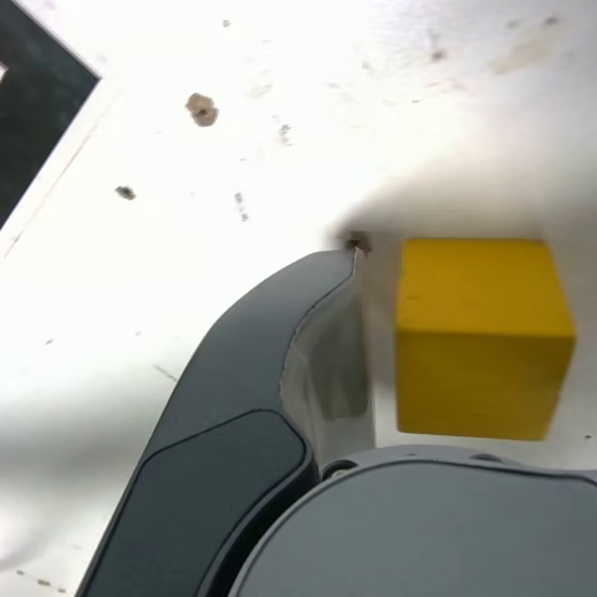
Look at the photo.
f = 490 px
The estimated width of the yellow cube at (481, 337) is 3.9 cm.
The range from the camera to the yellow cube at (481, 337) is 10.8 cm.
